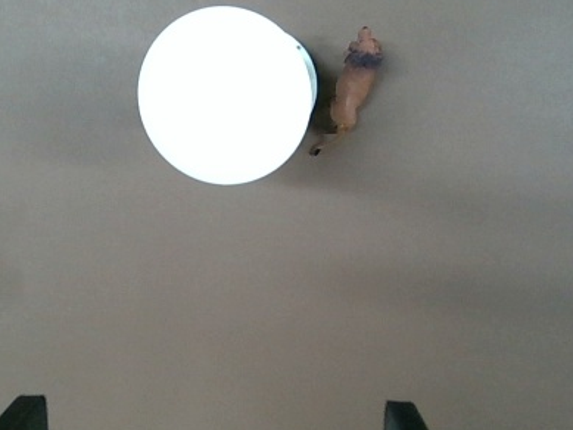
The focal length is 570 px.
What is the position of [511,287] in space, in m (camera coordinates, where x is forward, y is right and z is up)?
(0.633, 0.243, -0.079)

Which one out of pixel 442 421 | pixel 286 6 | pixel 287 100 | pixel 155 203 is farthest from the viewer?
pixel 442 421

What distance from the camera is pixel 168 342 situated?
2.132 ft

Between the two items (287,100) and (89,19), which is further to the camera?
(89,19)

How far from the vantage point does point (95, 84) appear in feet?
1.941

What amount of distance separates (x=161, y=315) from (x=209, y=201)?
0.478ft

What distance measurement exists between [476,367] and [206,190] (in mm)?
360

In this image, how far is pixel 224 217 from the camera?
2.034ft

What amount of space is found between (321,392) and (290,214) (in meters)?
0.213

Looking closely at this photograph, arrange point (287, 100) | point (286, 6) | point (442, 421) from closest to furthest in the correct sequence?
1. point (287, 100)
2. point (286, 6)
3. point (442, 421)

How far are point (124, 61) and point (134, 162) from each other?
107mm

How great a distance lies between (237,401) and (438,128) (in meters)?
0.379

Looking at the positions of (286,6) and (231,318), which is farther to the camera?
(231,318)

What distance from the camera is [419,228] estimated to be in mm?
621

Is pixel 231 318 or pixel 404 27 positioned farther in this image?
pixel 231 318

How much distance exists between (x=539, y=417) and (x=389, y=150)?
354 mm

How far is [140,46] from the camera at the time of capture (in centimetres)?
58.4

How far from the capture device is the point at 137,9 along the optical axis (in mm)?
576

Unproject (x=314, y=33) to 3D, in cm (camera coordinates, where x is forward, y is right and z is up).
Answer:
(58.1, 2.7, 18.4)

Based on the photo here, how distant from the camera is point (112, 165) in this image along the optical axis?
609 mm

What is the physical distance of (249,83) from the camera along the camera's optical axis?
1.227ft

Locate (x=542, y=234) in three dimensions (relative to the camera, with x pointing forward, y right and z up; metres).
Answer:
(0.621, 0.271, -0.021)

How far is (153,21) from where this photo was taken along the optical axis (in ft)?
1.899
